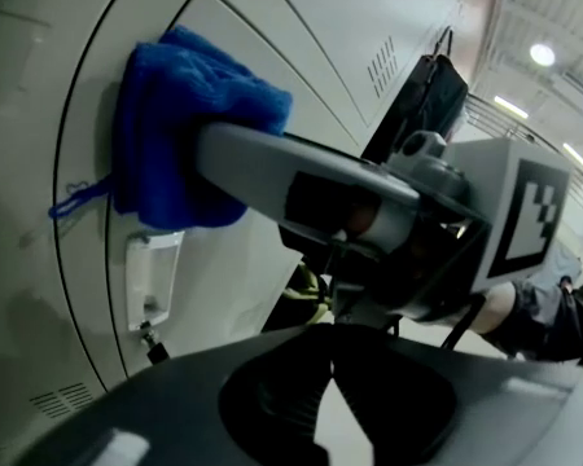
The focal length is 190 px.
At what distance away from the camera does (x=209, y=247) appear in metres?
0.183

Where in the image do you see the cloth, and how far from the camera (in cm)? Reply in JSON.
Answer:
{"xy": [182, 124], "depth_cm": 8.7}

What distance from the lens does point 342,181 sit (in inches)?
3.22

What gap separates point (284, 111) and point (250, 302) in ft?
0.948

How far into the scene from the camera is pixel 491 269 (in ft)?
0.220

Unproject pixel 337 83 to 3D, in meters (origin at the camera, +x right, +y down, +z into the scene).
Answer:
(0.039, -0.148, 0.162)

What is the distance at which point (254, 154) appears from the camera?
0.286ft

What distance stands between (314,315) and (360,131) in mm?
411

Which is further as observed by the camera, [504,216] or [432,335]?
[432,335]

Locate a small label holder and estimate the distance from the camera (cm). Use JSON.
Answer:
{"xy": [154, 282], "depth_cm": 15.4}

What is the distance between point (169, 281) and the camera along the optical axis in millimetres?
166

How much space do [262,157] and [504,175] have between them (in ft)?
0.357

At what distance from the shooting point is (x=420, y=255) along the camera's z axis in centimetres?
9.0

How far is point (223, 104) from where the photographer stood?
0.083 meters

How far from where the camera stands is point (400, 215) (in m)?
0.086

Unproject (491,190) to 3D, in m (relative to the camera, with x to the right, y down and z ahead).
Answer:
(0.091, -0.021, 0.060)

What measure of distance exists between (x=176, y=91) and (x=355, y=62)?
18.0 centimetres

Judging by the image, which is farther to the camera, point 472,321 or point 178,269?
point 178,269
